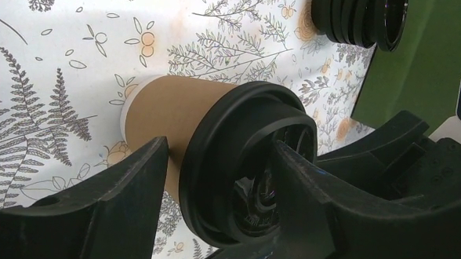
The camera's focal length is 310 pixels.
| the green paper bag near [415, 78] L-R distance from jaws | 10.9 inches right |
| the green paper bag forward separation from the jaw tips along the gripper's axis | 9.1 inches |
